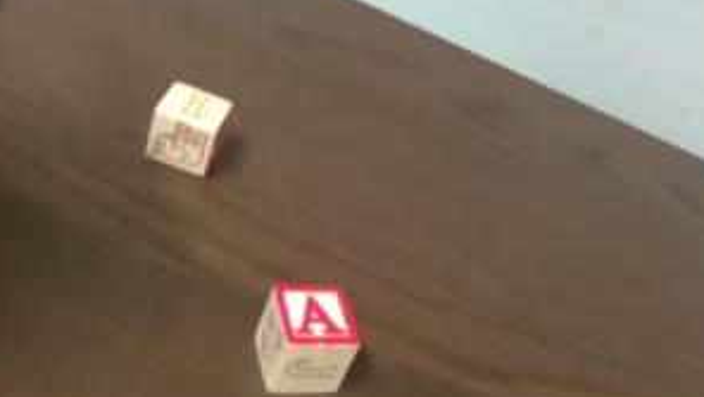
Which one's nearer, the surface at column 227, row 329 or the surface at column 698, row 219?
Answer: Of the surface at column 227, row 329 and the surface at column 698, row 219, the lower depth value goes to the surface at column 227, row 329.
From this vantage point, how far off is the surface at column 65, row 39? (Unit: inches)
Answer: Relative to the camera, the surface at column 65, row 39 sits at a depth of 17.1 in.
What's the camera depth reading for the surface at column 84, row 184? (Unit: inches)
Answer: From the viewpoint of this photo, the surface at column 84, row 184 is 13.8 in away.
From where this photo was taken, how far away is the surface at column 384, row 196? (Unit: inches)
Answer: Seen from the camera, the surface at column 384, row 196 lies at a depth of 16.6 in.
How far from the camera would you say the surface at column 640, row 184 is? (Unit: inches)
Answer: In camera coordinates, the surface at column 640, row 184 has a depth of 21.0 in.
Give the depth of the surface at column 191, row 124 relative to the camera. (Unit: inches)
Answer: From where the picture was taken, the surface at column 191, row 124 is about 14.3 in away.
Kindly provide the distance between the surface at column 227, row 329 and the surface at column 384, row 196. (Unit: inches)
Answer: Between the surface at column 227, row 329 and the surface at column 384, row 196, the distance is 5.4 in.
